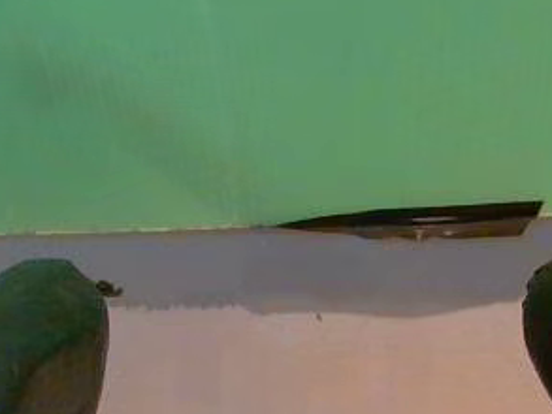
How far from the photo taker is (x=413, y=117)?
0.24 m

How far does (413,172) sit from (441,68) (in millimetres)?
36

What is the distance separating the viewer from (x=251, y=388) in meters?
0.33

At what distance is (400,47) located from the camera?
229 millimetres

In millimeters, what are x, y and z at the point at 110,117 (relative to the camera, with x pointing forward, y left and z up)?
(248, 54, 29)

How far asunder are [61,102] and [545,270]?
0.18 m

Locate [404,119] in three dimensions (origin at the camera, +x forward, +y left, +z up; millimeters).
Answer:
(241, -40, 27)

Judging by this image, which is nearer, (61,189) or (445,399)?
(61,189)

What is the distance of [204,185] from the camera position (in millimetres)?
259

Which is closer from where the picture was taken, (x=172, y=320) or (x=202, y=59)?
(x=202, y=59)

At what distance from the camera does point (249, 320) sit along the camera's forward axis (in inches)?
12.09

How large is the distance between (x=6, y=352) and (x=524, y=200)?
21.2cm

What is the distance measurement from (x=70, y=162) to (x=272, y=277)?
88 mm

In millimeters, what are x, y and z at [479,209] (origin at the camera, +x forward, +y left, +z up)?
(257, -69, -1)

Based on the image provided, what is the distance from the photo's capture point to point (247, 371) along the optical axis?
32.3 cm

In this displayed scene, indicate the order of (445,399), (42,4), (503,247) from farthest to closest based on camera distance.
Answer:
(445,399), (503,247), (42,4)

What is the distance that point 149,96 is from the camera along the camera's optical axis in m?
0.24

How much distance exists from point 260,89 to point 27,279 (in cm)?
15.7

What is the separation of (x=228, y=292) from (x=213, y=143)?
7.3 centimetres

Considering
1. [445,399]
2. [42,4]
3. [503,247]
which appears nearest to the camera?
[42,4]

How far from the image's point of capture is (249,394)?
13.01 inches

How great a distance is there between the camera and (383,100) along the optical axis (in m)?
0.24
